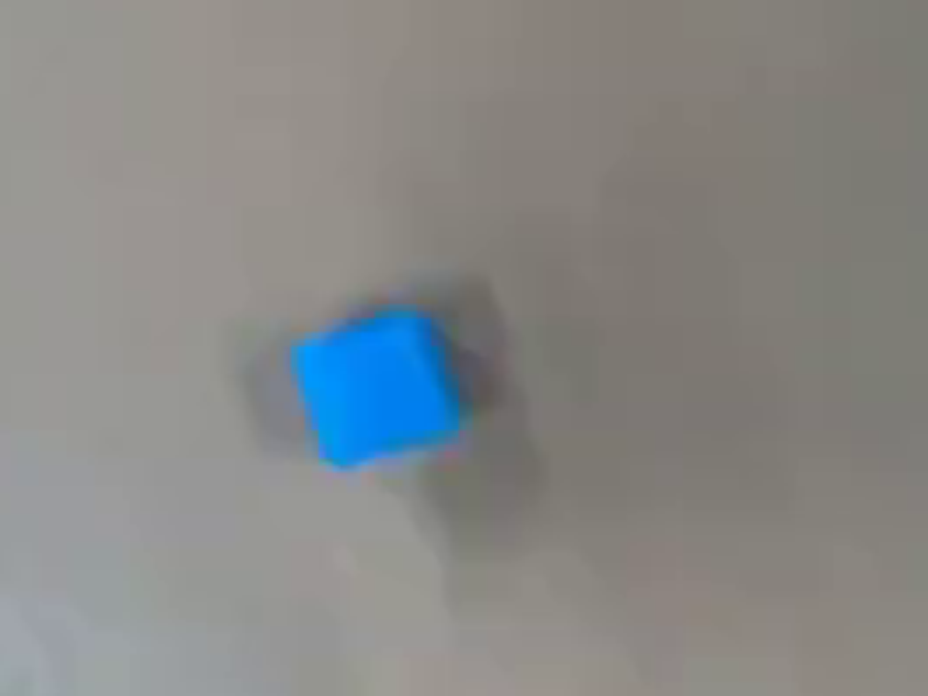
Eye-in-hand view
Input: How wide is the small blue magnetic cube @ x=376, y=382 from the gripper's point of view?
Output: 0.9 inches
